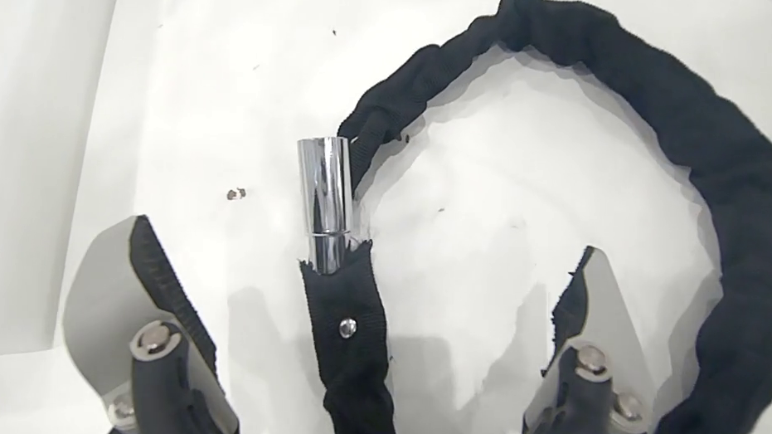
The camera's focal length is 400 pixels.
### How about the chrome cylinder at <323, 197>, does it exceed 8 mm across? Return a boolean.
true

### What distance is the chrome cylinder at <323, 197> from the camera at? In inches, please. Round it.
~6 in

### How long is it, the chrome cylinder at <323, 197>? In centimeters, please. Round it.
~5 cm

